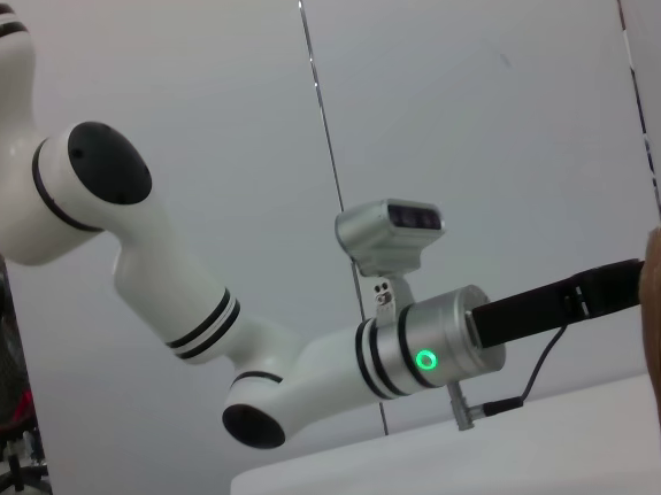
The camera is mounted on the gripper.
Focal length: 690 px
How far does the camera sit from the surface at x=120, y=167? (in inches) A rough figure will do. About 19 inches.
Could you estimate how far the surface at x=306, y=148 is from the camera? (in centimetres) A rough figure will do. Around 86 centimetres.
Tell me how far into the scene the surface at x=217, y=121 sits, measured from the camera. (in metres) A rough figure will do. 0.85 metres or so.
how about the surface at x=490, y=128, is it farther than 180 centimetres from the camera No.
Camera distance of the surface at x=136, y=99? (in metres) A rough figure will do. I'd say 0.84 metres.
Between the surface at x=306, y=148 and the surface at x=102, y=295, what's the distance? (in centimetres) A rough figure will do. Close to 30 centimetres.
